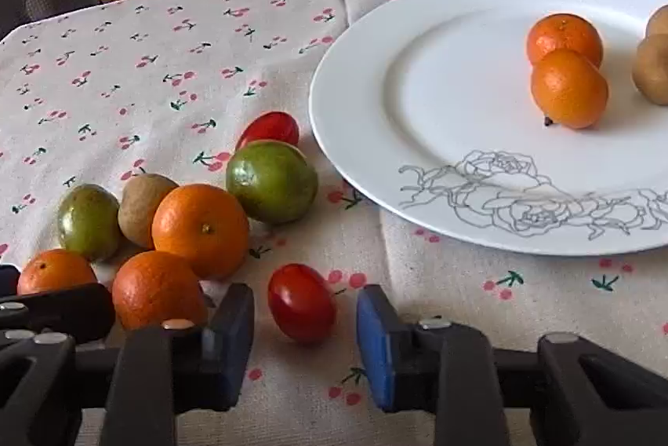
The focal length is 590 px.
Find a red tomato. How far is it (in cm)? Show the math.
Location: (303, 312)
Edges: (288, 264), (314, 342)
Span in the image = √((314 - 288)² + (342 - 264)²) = 82 px
Actual span ≈ 2.4 cm
Depth = focal length · actual span / span in the image = 590 · 2.4 / 82 = 17.3 cm
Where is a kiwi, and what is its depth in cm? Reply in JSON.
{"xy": [661, 63], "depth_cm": 19.4}
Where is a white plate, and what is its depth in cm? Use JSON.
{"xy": [426, 113], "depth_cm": 23.3}
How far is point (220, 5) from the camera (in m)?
0.381
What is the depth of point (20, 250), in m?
0.229
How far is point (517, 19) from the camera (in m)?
0.276
